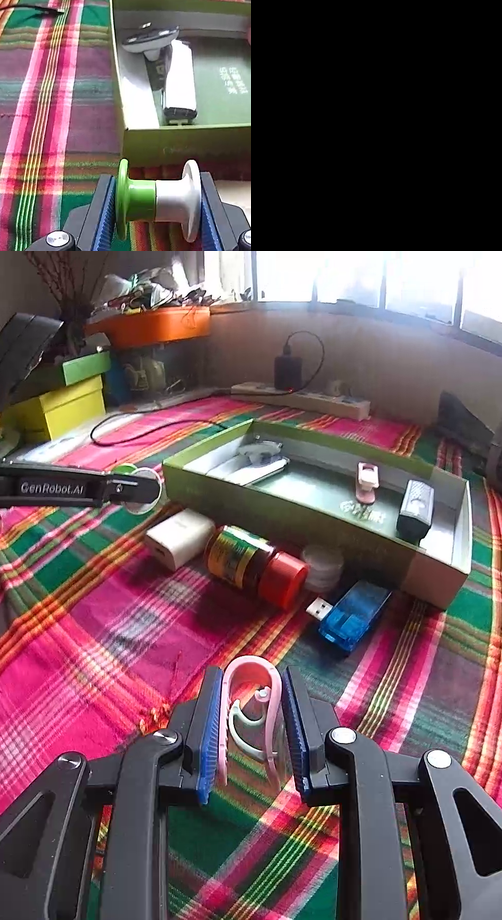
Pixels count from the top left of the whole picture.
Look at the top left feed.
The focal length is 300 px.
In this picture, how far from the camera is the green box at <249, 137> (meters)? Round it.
Close to 0.16 meters.
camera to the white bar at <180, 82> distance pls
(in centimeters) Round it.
Its depth is about 20 centimeters.
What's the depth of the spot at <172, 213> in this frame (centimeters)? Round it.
About 11 centimeters.
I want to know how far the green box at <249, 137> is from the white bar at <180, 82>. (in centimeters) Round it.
Straight line: 7 centimeters.
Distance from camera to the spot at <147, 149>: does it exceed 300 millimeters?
No
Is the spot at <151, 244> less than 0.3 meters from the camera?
Yes
